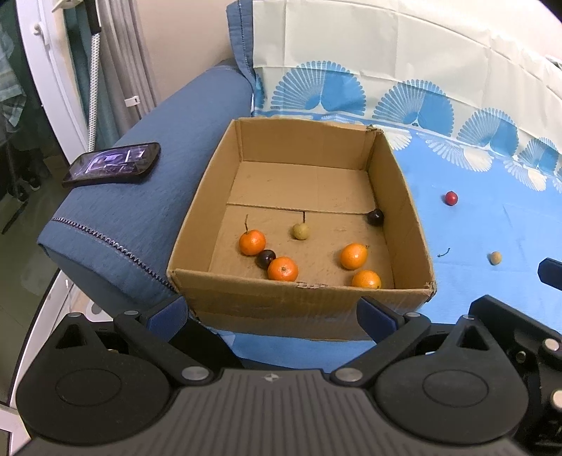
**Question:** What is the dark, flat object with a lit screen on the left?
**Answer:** It looks like a handheld electronic device, possibly a phone, lying on the blue padded surface.

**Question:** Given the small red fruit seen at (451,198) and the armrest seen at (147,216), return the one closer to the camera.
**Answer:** The armrest.

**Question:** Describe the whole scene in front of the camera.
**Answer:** An open cardboard box with several small round fruits inside sits on a blue cloth with a white shell-like pattern. A blue padded armrest is to the left with a dark device on it, and a couple more small fruits lie on the cloth to the right. Black gripper parts fill the bottom of the view.

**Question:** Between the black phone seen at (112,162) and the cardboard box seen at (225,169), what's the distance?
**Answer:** 18.6 centimeters.

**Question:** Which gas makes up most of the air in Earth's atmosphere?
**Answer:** Nitrogen

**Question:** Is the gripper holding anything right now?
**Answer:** No, the gripper does not appear to be holding anything.

